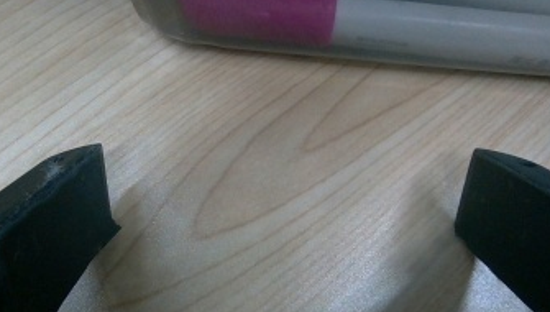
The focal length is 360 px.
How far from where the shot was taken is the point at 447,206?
10.6 centimetres

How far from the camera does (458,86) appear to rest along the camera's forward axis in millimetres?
122

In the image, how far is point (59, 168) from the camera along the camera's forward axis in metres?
0.069

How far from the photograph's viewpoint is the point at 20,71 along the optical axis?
112 millimetres

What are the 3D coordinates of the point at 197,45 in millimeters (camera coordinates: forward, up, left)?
(121, 38, 27)

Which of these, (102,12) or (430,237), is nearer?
(430,237)

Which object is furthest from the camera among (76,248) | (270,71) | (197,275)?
(270,71)

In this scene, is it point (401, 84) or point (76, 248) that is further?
point (401, 84)

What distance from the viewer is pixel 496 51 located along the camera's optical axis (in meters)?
0.113

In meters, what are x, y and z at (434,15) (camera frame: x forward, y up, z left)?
(0.107, 0.041, -0.047)

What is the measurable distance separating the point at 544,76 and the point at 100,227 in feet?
0.477

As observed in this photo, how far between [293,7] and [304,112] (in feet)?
0.104

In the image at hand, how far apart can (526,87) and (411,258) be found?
0.240 ft

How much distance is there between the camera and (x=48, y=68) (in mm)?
113

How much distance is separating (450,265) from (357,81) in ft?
0.201

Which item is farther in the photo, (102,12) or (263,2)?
(102,12)

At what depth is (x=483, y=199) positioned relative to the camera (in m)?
0.084

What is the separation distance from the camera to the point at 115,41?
11.9cm

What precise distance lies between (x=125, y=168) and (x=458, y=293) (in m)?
0.097

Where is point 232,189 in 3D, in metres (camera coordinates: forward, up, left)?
(0.102, -0.010, 0.012)

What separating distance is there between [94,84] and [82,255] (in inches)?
2.47

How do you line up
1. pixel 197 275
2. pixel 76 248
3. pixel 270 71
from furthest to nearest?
1. pixel 270 71
2. pixel 197 275
3. pixel 76 248

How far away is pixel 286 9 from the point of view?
10.3cm
